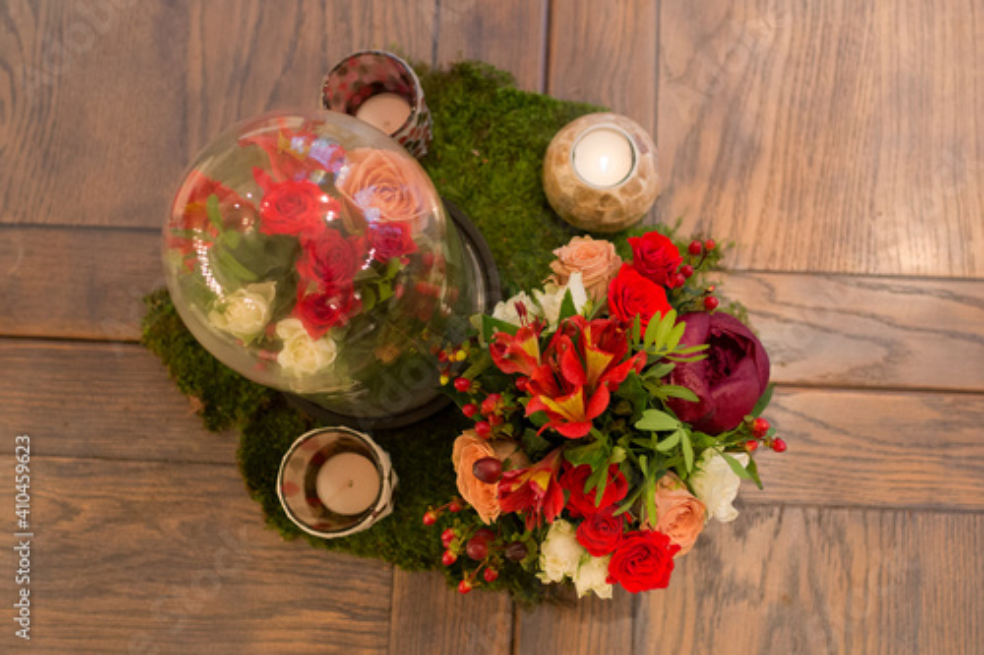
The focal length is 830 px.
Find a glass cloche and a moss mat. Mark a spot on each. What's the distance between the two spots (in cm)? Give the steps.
Glass cloche: pixel (321, 262), depth ≈ 46.4 cm
Moss mat: pixel (522, 252), depth ≈ 63.6 cm
Difference in the image plane ≈ 12.1 cm
Depth difference = 63.6 - 46.4 = 17.2 cm
Distance = sqrt(difference in the image plane^2 + depth difference^2) = sqrt(12.1^2 + 17.2^2) = 21.0 cm
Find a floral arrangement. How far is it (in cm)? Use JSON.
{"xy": [605, 421], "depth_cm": 44.5}
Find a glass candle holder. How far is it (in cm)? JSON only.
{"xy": [335, 482], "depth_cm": 61.6}
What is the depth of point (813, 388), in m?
0.653
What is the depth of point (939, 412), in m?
0.656
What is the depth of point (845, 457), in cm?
64.9
